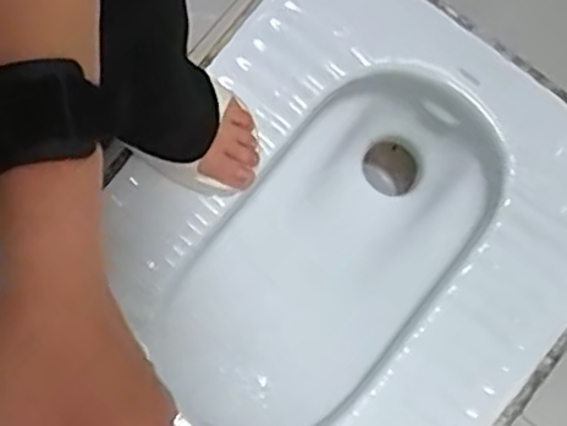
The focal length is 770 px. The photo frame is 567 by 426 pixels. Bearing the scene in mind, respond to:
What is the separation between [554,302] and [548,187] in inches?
4.41

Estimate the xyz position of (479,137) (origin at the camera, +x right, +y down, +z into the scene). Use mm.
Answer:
(201, -78, 838)

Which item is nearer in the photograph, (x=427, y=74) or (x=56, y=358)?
(x=56, y=358)

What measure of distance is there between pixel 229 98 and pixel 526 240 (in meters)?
0.324

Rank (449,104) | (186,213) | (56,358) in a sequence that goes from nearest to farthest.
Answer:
(56,358) < (186,213) < (449,104)

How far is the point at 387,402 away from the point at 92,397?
52.4 centimetres

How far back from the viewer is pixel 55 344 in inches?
10.10

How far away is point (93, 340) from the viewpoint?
260 millimetres

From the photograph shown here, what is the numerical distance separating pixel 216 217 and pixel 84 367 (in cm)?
51.6

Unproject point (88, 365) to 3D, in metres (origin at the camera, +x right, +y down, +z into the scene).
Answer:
(-0.067, 0.053, 0.259)

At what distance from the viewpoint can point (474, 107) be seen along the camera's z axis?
2.710 ft

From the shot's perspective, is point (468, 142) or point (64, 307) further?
point (468, 142)

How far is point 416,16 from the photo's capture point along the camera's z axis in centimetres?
82.9

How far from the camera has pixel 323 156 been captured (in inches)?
35.32

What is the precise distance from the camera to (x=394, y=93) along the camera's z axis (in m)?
0.858

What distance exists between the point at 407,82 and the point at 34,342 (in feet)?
2.149

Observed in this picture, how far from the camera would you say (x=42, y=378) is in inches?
10.05

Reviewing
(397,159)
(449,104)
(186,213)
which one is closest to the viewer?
(186,213)

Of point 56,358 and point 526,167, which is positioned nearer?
point 56,358

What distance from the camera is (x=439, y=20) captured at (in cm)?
82.4

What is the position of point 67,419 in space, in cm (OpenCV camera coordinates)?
(-7.5, 7.1, 25.8)

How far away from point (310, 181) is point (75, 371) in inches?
25.89

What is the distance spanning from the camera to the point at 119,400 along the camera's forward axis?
0.870 feet
